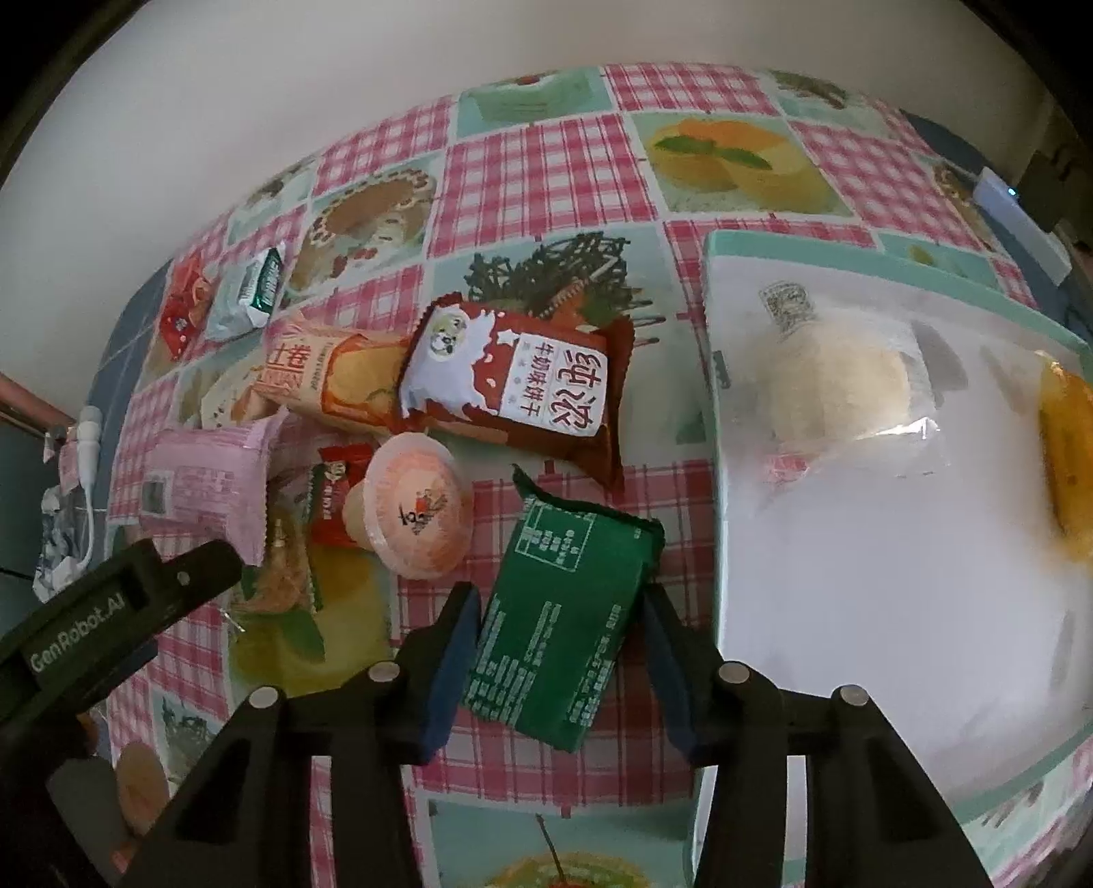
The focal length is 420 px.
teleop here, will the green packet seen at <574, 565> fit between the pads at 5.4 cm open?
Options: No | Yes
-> Yes
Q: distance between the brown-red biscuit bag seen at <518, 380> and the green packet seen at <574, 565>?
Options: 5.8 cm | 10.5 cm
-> 5.8 cm
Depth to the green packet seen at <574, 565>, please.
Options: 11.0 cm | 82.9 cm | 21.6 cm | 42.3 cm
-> 11.0 cm
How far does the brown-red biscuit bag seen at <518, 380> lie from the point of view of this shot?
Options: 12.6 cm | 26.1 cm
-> 12.6 cm
